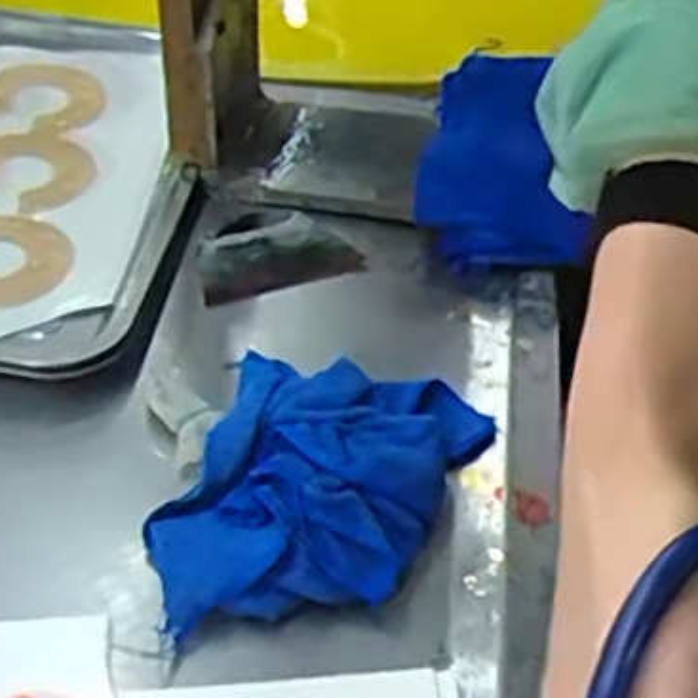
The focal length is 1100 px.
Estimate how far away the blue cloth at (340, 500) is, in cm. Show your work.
Edge pixels: (166, 635), (494, 421)
Real size: about 16.3 cm
Apparent size = sqrt((494 - 166)^2 + (635 - 421)^2) = 392 px
Distance from the camera = focal length * real size / apparent size = 1100 * 16.3 / 392 = 45.7 cm
